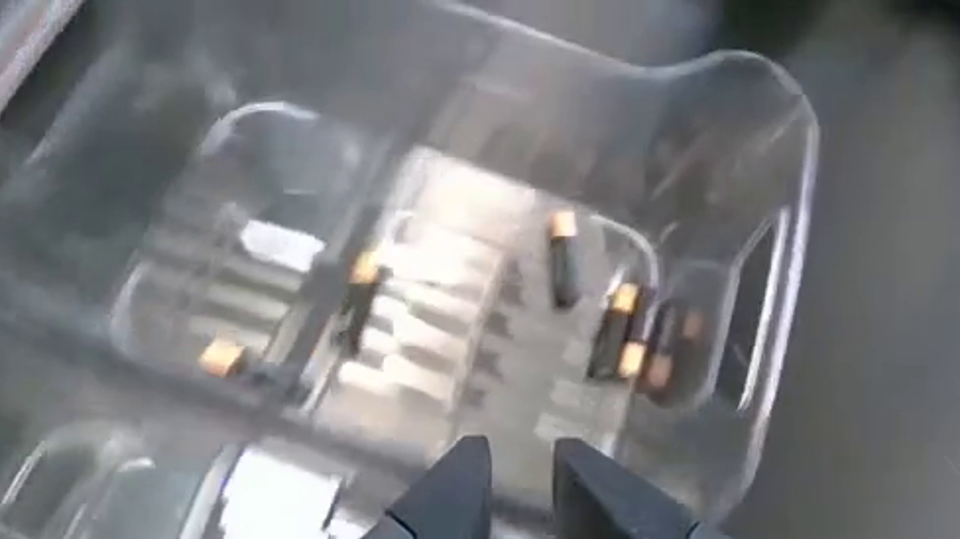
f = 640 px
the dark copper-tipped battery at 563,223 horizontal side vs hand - right
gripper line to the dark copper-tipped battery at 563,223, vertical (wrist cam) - up 14 millimeters
